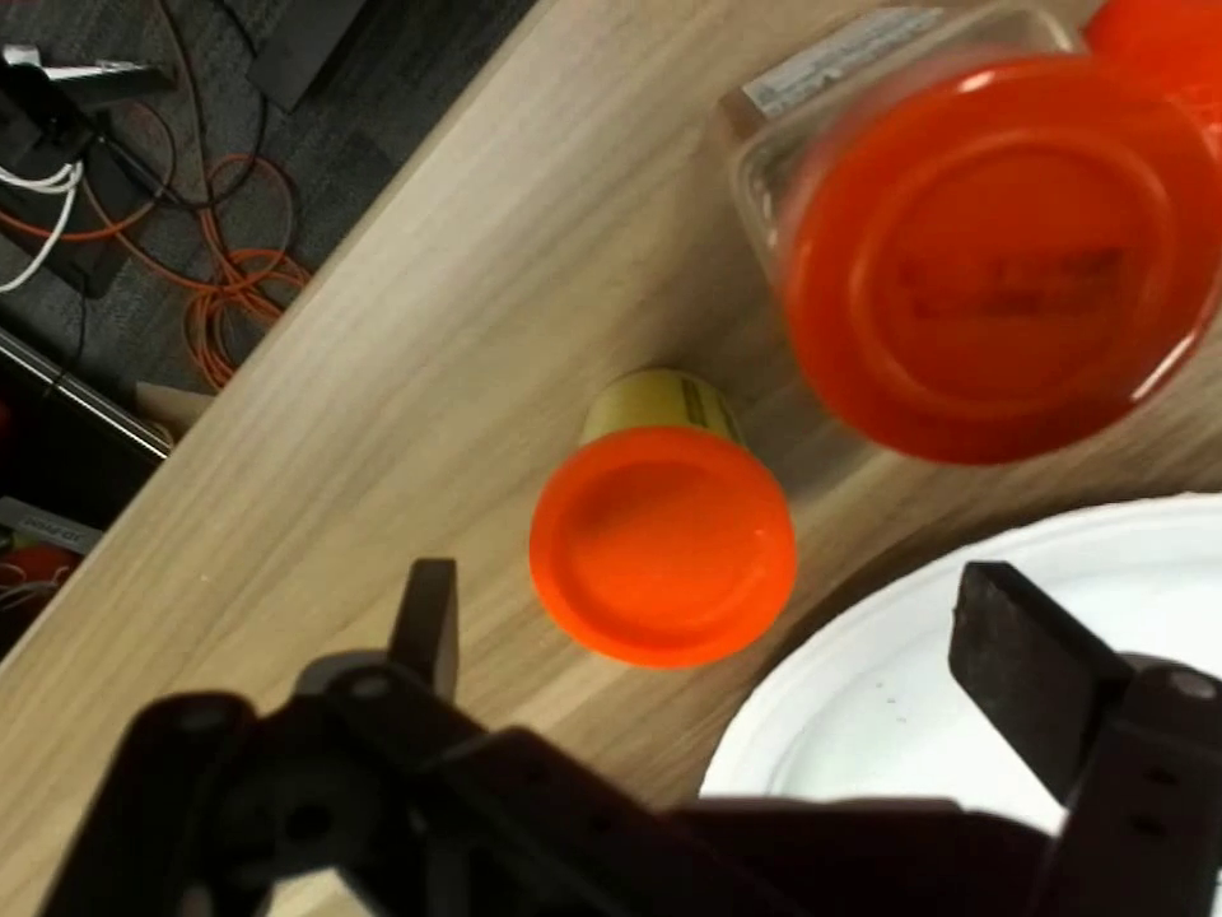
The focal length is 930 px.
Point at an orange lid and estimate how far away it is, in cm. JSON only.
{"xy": [1013, 252], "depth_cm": 9.5}
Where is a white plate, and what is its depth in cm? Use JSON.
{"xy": [1199, 577], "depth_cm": 21.4}
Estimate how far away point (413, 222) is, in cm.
21.0
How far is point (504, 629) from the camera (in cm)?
25.8
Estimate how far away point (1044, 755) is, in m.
0.132
